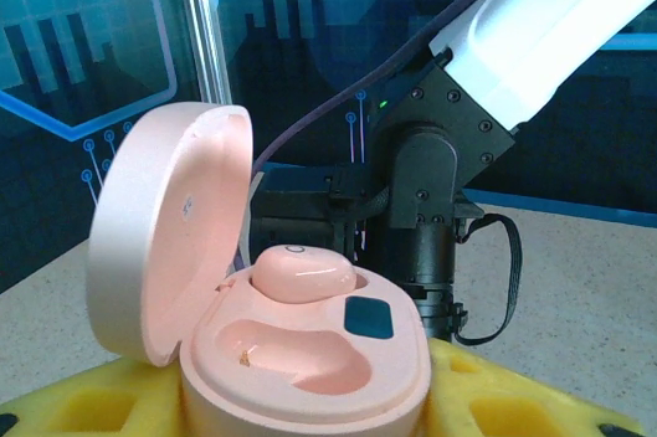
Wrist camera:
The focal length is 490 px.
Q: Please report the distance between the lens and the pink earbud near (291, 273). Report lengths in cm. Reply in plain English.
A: The pink earbud near (291, 273) appears at a camera distance of 9.1 centimeters.
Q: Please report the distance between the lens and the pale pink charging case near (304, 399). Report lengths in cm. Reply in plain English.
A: The pale pink charging case near (304, 399) appears at a camera distance of 6.7 centimeters.
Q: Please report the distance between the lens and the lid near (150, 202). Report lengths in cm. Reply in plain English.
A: The lid near (150, 202) appears at a camera distance of 5.9 centimeters.
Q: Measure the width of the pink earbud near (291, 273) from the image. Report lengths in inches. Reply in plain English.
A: The span of the pink earbud near (291, 273) from edge to edge is 0.4 inches.
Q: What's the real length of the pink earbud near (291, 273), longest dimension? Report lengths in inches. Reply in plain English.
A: Physically, the pink earbud near (291, 273) is about 0.8 inches in length.
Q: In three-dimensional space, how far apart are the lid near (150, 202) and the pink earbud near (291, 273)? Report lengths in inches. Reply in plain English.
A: The estimated distance from the pink earbud near (291, 273) to the lid near (150, 202) is 1.5 inches.
